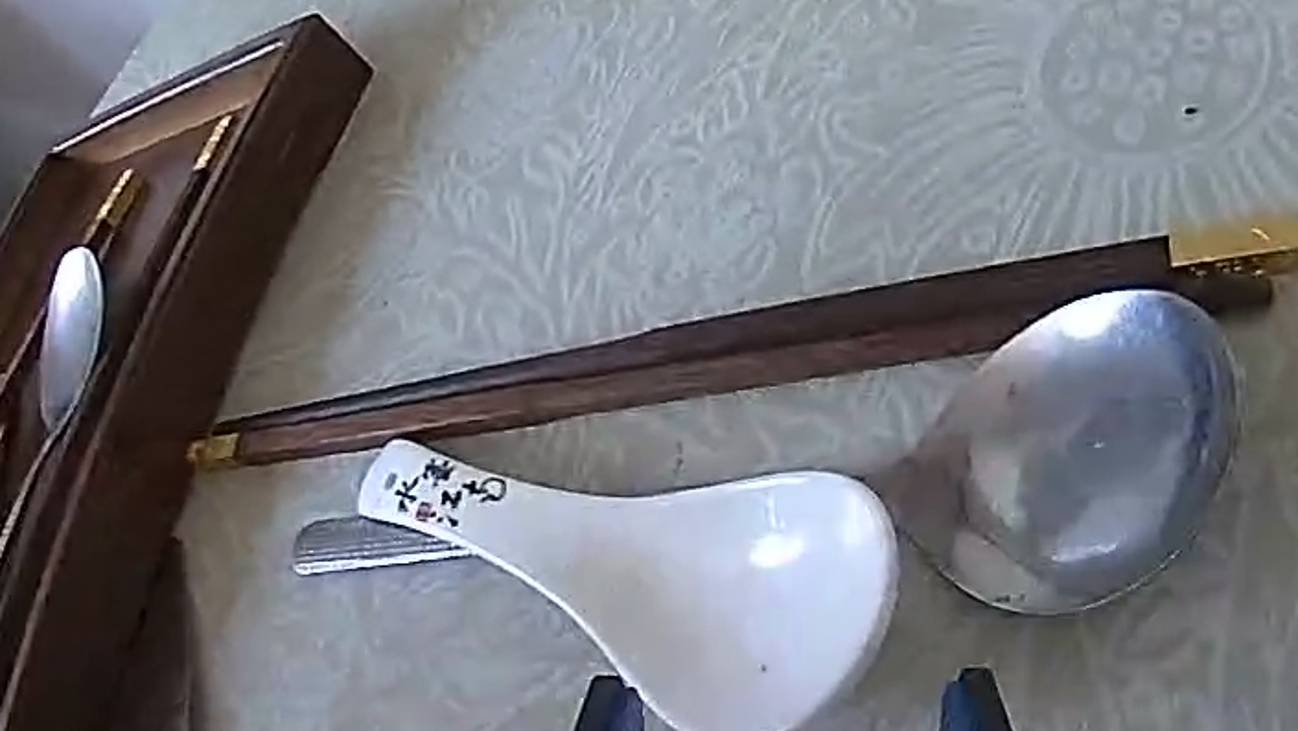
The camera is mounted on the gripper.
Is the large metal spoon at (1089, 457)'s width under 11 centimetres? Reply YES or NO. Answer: YES
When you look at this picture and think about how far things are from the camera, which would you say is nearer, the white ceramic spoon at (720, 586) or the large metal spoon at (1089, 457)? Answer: the large metal spoon
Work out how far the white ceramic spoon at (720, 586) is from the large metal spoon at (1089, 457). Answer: about 5.9 centimetres
